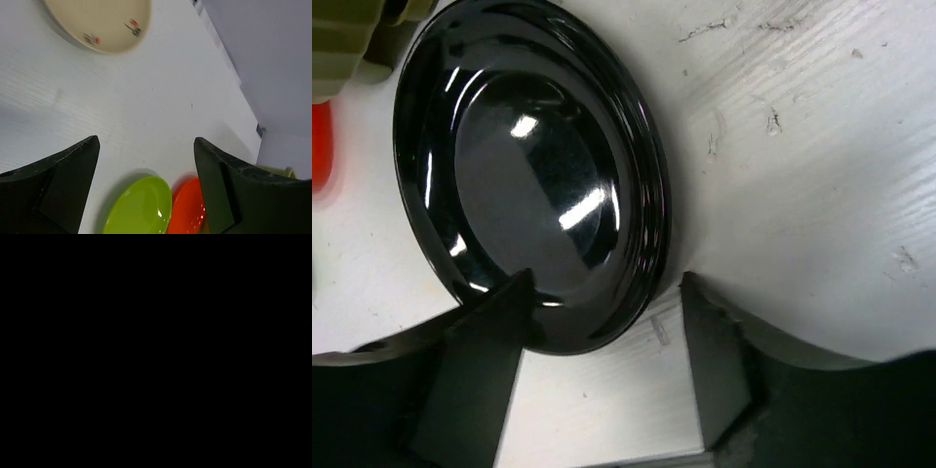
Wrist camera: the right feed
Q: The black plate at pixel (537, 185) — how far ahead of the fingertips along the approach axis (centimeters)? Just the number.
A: 3.9
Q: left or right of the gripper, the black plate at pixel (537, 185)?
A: left
